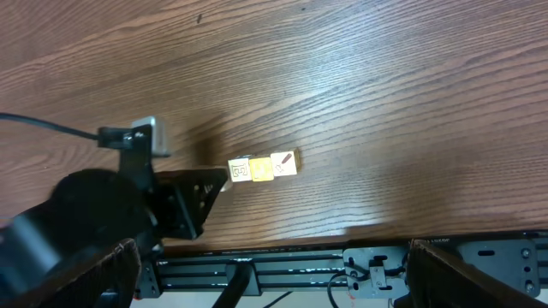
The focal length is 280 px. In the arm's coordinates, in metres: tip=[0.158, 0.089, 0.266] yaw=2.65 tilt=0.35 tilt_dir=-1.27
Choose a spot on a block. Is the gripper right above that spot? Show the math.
Block: at (286, 163)
Spot straight below the gripper: (327, 141)
Error right in the image ≈ -0.048 m
Error up in the image ≈ -0.025 m
Image right, in the arm's axes = (cos(yaw), sin(yaw)) = (cos(2.65), sin(2.65)) = (-0.882, 0.472)
Image up, in the arm's axes = (-sin(yaw), cos(yaw)) = (-0.472, -0.882)
Move = error right × image right + error up × image up = -0.048 × (-0.882, 0.472) + (-0.025) × (-0.472, -0.882) = (0.054, -0.001) m
Target = tip + move = (0.158, 0.089) + (0.054, -0.001) = (0.212, 0.088) m
Distance to move = √(0.054² + (-0.001)²) = 0.054 m
Lined up (within 0.02 m)? 0.054 ≥ 0.02, so no
